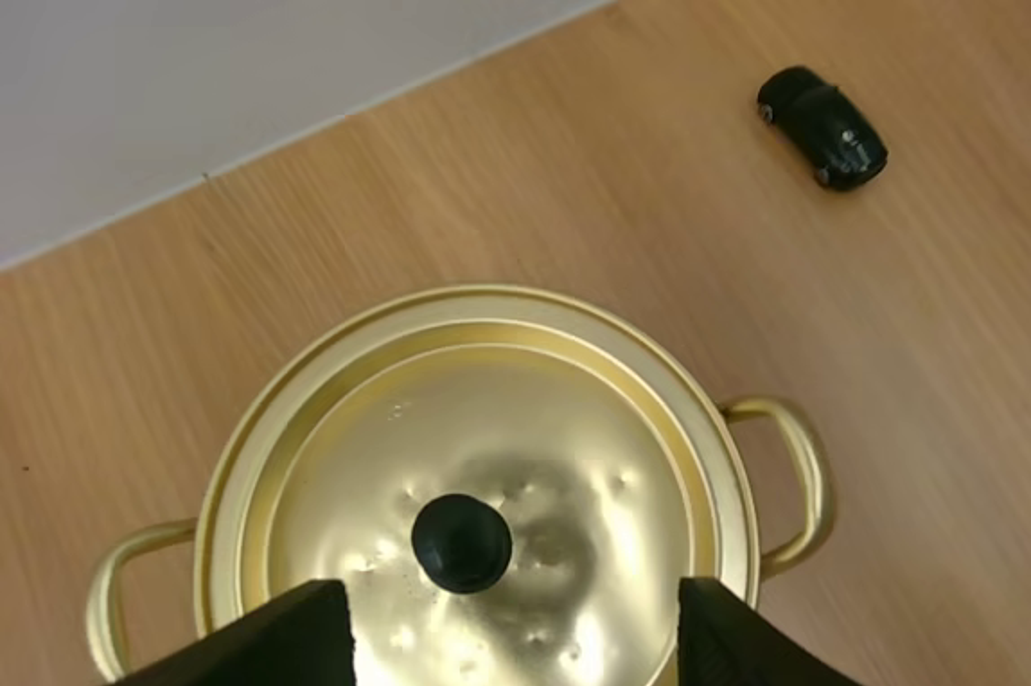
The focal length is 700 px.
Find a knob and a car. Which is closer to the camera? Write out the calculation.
Knob: pixel (462, 541), depth ≈ 18.3 cm
Car: pixel (825, 124), depth ≈ 30.7 cm
Depths: 18.3 < 30.7
Answer: knob
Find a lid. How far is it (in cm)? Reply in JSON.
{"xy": [575, 521], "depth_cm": 21.1}
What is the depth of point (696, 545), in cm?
21.2
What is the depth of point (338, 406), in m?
0.224
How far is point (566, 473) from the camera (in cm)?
21.5
